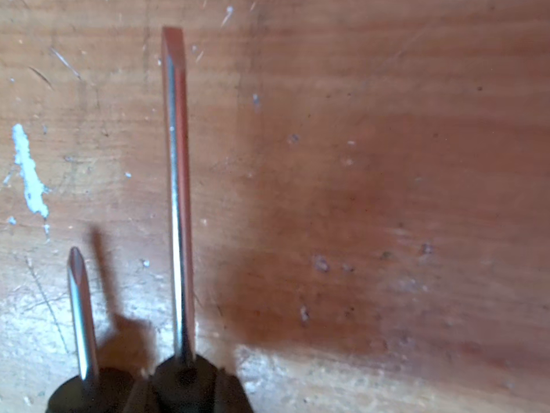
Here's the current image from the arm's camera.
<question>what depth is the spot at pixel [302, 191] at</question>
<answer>From the lens, the spot at pixel [302, 191] is about 11 centimeters away.</answer>
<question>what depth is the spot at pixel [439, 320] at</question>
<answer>From the lens, the spot at pixel [439, 320] is about 12 centimeters away.</answer>
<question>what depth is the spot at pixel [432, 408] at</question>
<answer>From the lens, the spot at pixel [432, 408] is about 12 centimeters away.</answer>
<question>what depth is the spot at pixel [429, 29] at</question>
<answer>From the lens, the spot at pixel [429, 29] is about 10 centimeters away.</answer>
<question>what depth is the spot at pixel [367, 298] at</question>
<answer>From the lens, the spot at pixel [367, 298] is about 11 centimeters away.</answer>
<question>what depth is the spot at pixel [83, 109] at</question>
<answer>From the lens, the spot at pixel [83, 109] is about 10 centimeters away.</answer>
